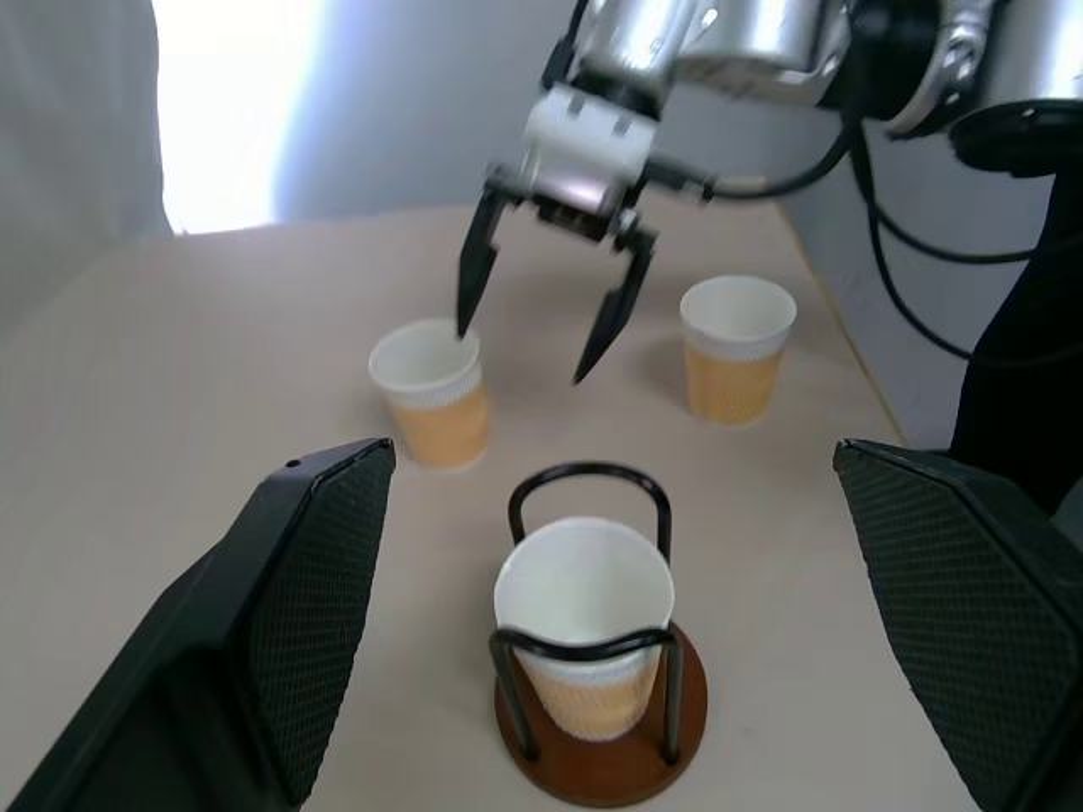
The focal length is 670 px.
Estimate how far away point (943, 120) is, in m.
0.301
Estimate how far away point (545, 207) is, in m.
0.297
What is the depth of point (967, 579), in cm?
7.3
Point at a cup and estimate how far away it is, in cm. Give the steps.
Location: (735, 317)
Endpoints: (706, 416), (748, 275)
Size in pixels = √((748 − 706)² + (416 − 275)²) = 147 px
Real size ≈ 9.6 cm
Distance = focal length × real size / size in pixels = 670 × 9.6 / 147 = 43.8 cm
